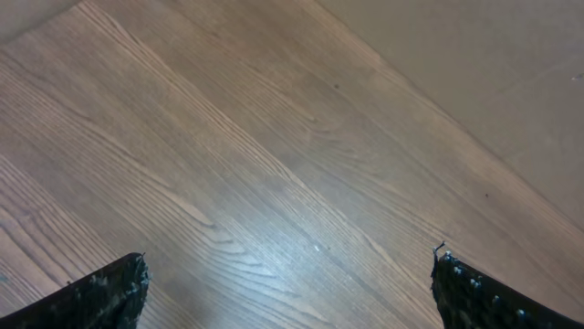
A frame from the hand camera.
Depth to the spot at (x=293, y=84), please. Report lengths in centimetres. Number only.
61.1
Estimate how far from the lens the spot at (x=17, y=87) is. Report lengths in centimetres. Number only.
46.9
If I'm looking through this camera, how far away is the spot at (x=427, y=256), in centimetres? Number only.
58.0
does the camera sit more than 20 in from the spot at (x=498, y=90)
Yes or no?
Yes.
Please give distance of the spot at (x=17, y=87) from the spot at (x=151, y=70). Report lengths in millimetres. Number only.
199
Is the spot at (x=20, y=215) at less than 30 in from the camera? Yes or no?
Yes.
